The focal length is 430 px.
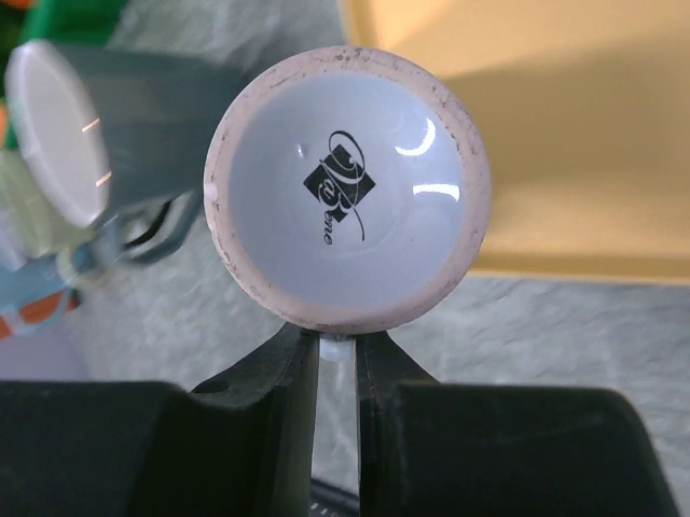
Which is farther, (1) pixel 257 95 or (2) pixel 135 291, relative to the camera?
(2) pixel 135 291

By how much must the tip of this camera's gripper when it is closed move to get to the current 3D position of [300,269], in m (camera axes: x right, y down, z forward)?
(-0.007, -0.015, -0.048)

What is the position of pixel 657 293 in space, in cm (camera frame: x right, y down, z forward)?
(12.7, 1.6, 17.5)

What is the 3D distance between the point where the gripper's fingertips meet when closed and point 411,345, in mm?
128

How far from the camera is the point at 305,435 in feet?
0.32

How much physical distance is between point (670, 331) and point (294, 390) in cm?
17.3

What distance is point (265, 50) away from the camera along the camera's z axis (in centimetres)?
25.0

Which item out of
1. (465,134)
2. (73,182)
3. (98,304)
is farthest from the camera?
(98,304)

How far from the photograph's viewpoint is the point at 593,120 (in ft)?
0.54

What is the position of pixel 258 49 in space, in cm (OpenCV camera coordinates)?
(-5.7, -12.5, 25.3)

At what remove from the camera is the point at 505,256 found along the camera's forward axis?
0.20 metres

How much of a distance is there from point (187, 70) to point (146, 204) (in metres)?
0.07

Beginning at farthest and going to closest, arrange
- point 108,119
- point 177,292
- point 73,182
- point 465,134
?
point 177,292 > point 73,182 > point 108,119 > point 465,134

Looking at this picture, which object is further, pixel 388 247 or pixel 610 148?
pixel 610 148

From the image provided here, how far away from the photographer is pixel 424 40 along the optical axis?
0.19 metres

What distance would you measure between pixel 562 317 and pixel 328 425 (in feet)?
0.72

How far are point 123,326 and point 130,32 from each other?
1.214 feet

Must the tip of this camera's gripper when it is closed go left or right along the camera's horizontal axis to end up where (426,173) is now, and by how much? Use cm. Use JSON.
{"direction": "right", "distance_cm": 2.2}

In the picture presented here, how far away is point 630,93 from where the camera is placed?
15.5 centimetres

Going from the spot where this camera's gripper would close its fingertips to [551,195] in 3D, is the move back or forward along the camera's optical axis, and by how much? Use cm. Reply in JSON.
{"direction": "forward", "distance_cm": 3.4}

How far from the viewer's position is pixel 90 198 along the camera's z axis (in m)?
0.20

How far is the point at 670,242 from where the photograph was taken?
0.16 meters

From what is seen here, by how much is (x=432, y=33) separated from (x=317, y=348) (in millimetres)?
150

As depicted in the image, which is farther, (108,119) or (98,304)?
(98,304)

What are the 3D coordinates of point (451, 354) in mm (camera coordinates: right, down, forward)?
(58, 58, 249)

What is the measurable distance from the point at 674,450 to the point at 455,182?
7.54 inches

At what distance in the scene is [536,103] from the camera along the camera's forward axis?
0.572 ft
